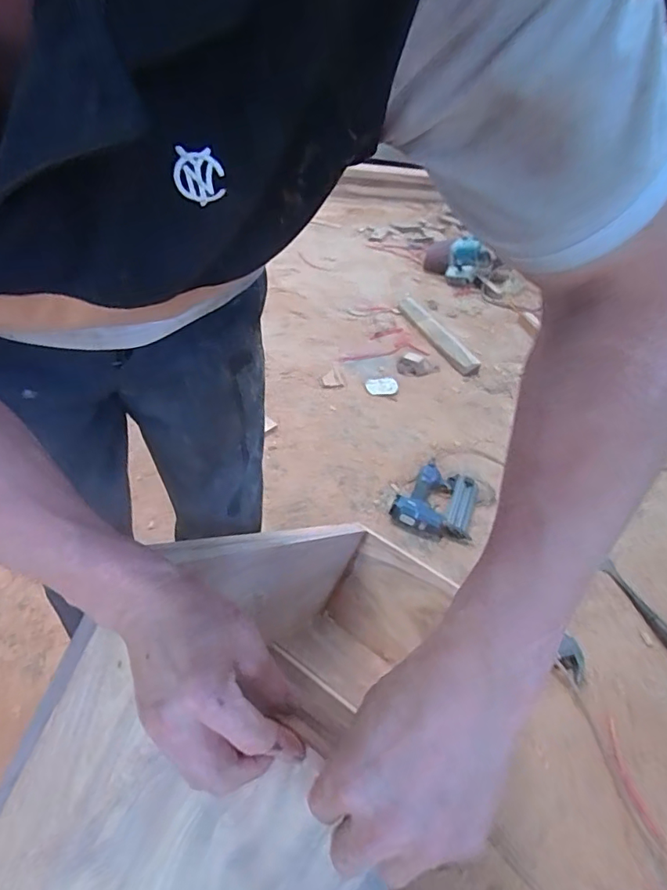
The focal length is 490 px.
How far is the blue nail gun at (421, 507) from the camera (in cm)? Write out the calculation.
Edge pixels: (391, 504), (469, 537)
True span ≈ 23.2 cm
Span in pixels = sqrt((469 - 391)^2 + (537 - 504)^2) = 85 px
Depth = focal length * true span / span in pixels = 490 * 23.2 / 85 = 133.7 cm
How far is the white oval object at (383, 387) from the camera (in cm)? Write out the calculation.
Edge pixels: (364, 387), (399, 387)
True span ≈ 12.5 cm
Span in pixels = 399 - 364 = 35 px
Depth = focal length * true span / span in pixels = 490 * 12.5 / 35 = 175.0 cm
